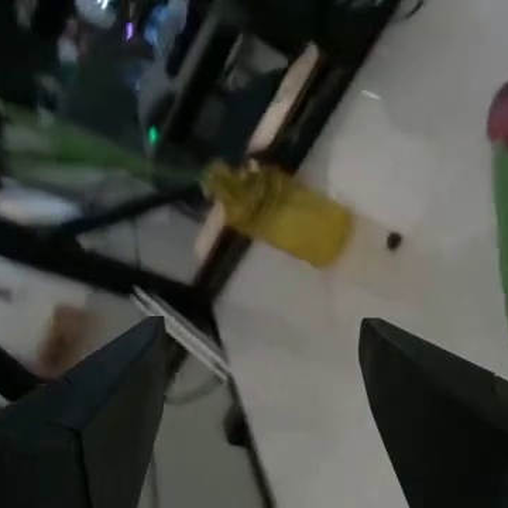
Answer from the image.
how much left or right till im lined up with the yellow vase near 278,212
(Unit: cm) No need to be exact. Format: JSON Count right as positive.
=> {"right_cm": 3}
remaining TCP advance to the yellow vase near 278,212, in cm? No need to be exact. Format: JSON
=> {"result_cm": 26}
